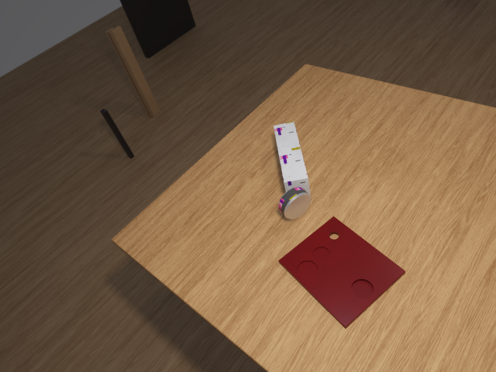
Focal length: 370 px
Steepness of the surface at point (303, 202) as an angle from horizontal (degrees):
90
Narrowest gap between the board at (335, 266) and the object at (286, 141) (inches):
3.6
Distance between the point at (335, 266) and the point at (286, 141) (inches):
15.3
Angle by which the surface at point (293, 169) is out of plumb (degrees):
90
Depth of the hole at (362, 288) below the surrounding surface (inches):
0.3
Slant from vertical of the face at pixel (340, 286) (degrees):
90
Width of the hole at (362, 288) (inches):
1.8
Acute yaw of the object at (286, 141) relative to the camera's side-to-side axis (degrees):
86
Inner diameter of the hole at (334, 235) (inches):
0.9
